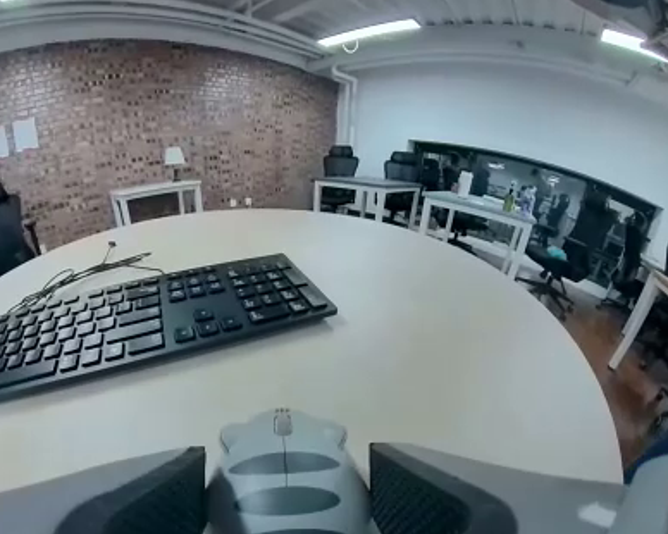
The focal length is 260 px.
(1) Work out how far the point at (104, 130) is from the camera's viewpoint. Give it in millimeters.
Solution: ~1897 mm
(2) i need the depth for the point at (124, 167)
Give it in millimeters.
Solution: ~2171 mm
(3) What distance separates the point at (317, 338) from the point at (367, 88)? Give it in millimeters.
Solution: ~4954 mm
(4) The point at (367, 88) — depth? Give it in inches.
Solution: ~161.4 in
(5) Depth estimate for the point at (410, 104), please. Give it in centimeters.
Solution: ~384.3 cm
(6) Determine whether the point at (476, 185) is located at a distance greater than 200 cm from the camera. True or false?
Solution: true
